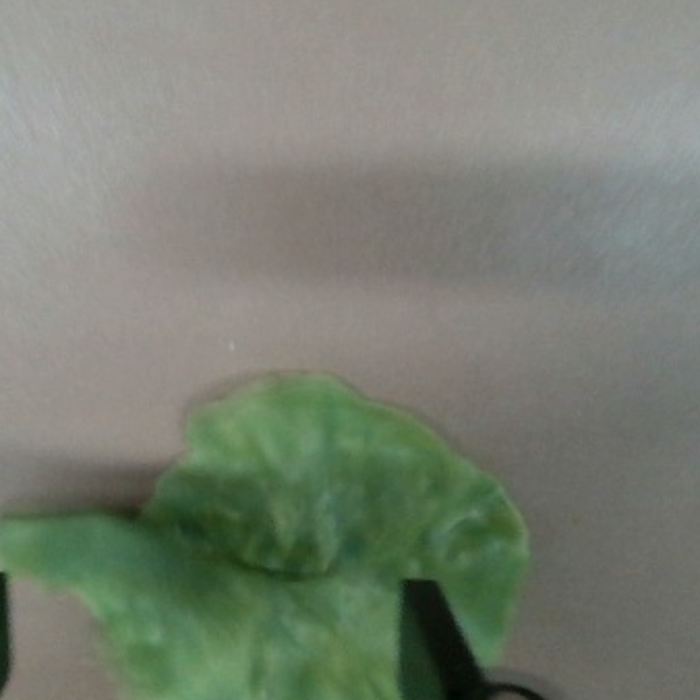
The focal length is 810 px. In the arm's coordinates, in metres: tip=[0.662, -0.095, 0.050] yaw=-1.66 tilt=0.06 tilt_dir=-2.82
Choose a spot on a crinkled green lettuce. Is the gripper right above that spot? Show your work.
Crinkled green lettuce: at (245, 597)
Spot straight below the gripper: (211, 531)
Error right in the image ~ 0.009 m
Error up in the image ~ -0.017 m
Image right, in the arm's axes = (cos(yaw), sin(yaw)) = (cos(-1.66), sin(-1.66)) = (-0.089, -0.996)
Image up, in the arm's axes = (-sin(yaw), cos(yaw)) = (0.996, -0.089)
Move = error right * image right + error up * image up = 0.009 * (-0.089, -0.996) + (-0.017) * (0.996, -0.089) = (-0.018, -0.007) m
Goal = tip + move = (0.662, -0.095) + (-0.018, -0.007) = (0.644, -0.102) m
Distance to move = sqrt((-0.018)**2 + (-0.007)**2) = 0.019 m
Lined up (within 0.02 m)? 0.019 < 0.02, so yes
